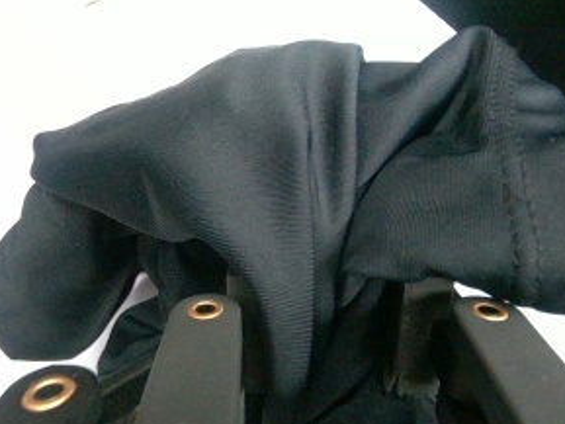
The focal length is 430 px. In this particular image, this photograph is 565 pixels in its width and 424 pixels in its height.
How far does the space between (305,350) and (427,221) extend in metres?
0.034

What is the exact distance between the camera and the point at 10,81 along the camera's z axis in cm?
27.2

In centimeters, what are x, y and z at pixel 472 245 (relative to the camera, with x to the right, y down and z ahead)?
(3.5, 0.6, 7.9)

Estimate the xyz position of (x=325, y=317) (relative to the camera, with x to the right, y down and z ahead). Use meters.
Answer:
(0.009, 0.022, 0.086)

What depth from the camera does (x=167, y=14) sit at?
333 millimetres

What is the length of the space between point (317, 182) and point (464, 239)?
1.18 inches

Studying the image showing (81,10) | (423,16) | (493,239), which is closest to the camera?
(493,239)

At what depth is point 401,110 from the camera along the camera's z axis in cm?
9.1

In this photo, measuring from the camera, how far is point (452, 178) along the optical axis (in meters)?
0.084

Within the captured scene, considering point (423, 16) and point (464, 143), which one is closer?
point (464, 143)

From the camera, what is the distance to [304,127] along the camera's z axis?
0.085 metres

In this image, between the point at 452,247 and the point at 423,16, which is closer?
the point at 452,247

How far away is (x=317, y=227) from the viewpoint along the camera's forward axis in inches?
3.36

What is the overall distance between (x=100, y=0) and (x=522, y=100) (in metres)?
0.325

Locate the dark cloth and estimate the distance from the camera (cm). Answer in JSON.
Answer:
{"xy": [309, 178], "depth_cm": 8.4}

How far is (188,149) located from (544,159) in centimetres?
7.0

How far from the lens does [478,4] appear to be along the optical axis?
0.478m

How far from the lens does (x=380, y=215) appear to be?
85 mm
